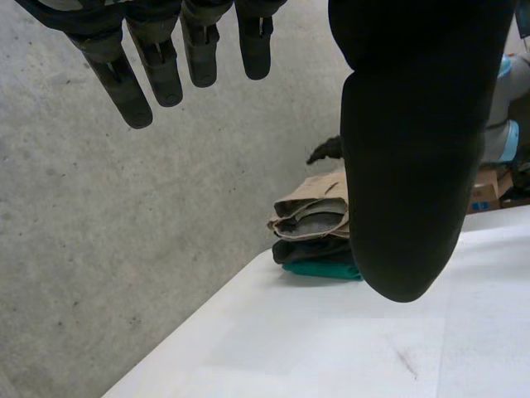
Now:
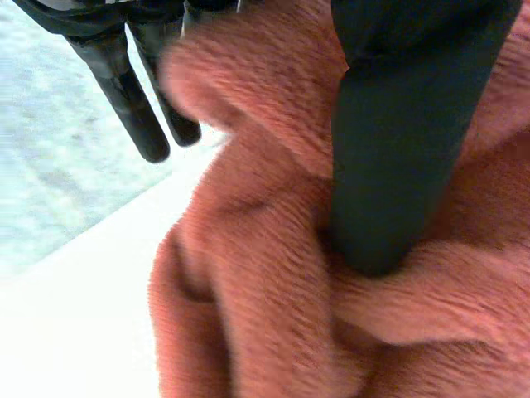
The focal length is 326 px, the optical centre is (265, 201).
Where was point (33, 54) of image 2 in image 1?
[30, 246]
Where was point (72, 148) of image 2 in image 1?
[53, 338]
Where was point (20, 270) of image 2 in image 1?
out of view
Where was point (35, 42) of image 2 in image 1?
[33, 234]
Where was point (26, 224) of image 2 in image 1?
out of view
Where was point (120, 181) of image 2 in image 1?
[99, 366]
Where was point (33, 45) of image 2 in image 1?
[31, 237]
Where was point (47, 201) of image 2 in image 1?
out of view
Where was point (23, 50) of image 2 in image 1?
[21, 244]
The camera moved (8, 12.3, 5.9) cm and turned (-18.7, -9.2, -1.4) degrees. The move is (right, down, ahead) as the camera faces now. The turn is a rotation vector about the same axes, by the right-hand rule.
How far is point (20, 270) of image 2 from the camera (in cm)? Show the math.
Match in image 1: out of view, so can't triangulate
Depth ≈ 53.2 cm
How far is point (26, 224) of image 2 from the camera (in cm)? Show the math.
Match in image 1: out of view, so can't triangulate
Depth ≈ 53.6 cm
